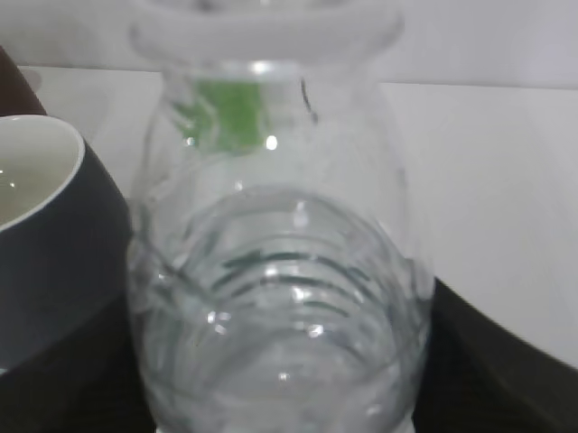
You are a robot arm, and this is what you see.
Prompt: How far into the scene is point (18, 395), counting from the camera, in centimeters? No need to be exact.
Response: It's about 6 centimeters away.

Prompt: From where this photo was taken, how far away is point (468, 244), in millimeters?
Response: I'd say 219 millimeters.

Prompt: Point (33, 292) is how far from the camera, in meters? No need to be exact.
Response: 0.15 meters or so.

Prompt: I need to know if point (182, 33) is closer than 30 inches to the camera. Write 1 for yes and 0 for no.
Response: 1

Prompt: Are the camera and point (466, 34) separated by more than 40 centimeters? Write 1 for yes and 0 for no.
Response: 0

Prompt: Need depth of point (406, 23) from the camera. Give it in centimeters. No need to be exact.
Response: Estimated at 32 centimeters.

